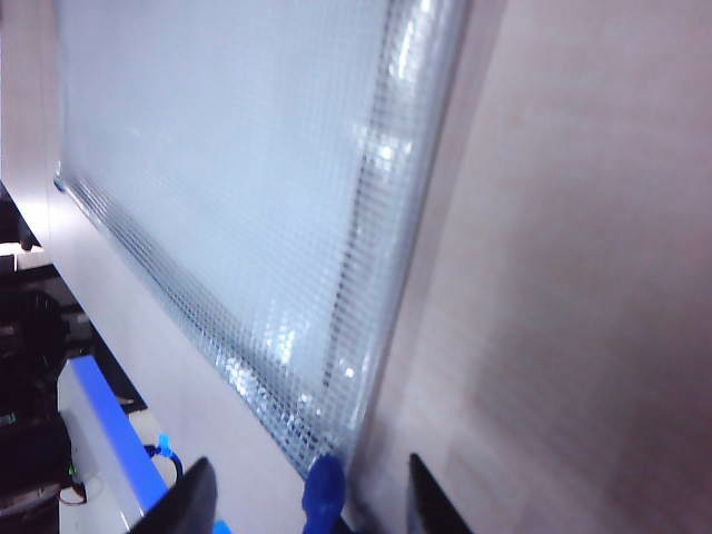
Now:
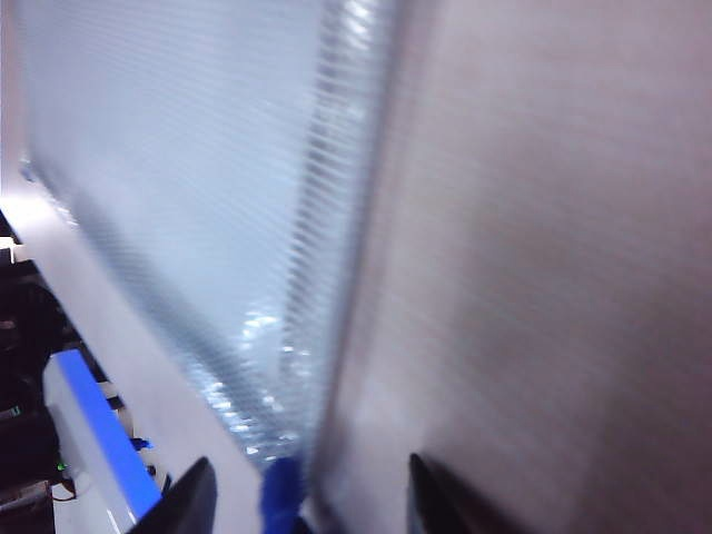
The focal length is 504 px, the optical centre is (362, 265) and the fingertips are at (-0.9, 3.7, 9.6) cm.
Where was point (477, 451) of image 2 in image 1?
[513, 451]
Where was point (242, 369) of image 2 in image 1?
[283, 375]
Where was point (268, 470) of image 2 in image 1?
[312, 468]
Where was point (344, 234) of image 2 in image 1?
[392, 254]
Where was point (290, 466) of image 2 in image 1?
[335, 465]
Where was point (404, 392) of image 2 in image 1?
[444, 397]
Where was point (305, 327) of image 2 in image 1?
[350, 336]
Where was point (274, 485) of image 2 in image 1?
[318, 484]
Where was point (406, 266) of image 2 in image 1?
[448, 285]
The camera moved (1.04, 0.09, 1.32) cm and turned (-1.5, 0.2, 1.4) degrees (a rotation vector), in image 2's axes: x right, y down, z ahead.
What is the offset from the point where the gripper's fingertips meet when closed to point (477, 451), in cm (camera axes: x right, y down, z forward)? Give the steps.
In image 1: (513, 451)
Lens distortion: small
Without the rotation = (513, 451) rotated by (1.5, -0.2, -1.4) degrees = (514, 432)
Parallax in x = 514 − 477 = 37 px
Pixels from centre = 514 − 362 = 152 px
Depth = (focal length × move right − pixels from centre × move ahead) / parallax = (504 × 1.04 − 152 × 1.32) / 37 = (524.16 − 200.64) / 37 = 323.52 / 37 = 8.7 cm
Right of the camera = (x − centre x) × depth / focal length = (477 − 362) × 8.7 / 504 = 2.0 cm
Down from the camera = (y − centre y) × depth / focal length = (451 − 265) × 8.7 / 504 = 3.2 cm
From the fingertips = (right, down, depth) − fingertips = (2.0, 3.2, 8.7) − (-0.9, 3.7, 9.6) = (2.9, -0.5, -0.9) cm
Would closing now pinch that exact spot? maybe
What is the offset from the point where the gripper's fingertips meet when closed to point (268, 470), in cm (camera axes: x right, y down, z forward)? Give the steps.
In image 1: (312, 468)
Lens distortion: small
Without the rotation = (312, 468) rotated by (1.5, -0.2, -1.4) degrees = (316, 454)
Parallax in x = 316 − 268 = 48 px
Pixels from centre = 316 − 362 = -46 px
Depth = (focal length × move right − pixels from centre × move ahead) / parallax = (504 × 1.04 − (-46) × 1.32) / 48 = (524.16 − (-60.72)) / 48 = 584.88 / 48 = 12.2 cm
Right of the camera = (x − centre x) × depth / focal length = (268 − 362) × 12.2 / 504 = -2.3 cm
Down from the camera = (y − centre y) × depth / focal length = (470 − 265) × 12.2 / 504 = 5.0 cm
From the fingertips = (right, down, depth) − fingertips = (-2.3, 5.0, 12.2) − (-0.9, 3.7, 9.6) = (-1.4, 1.3, 2.6) cm
Would closing now pinch that exact spot? no
